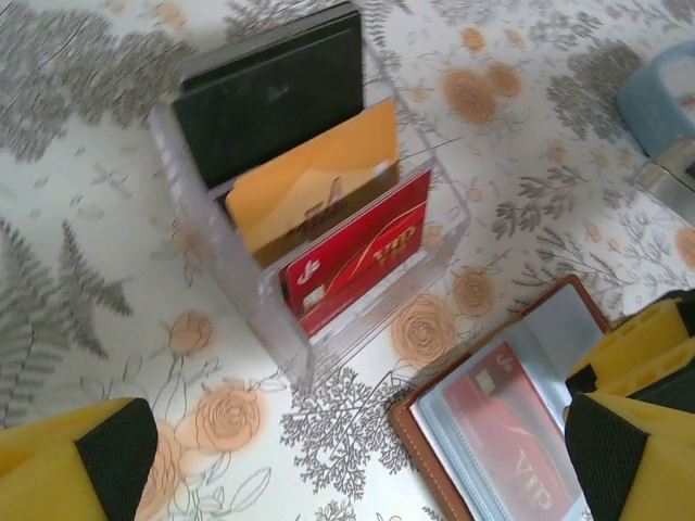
Best lateral move for the gripper to clear the brown card holder at 436,477: left.
Vertical direction of the brown card holder at 436,477 from the red credit card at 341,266 in the frame: down
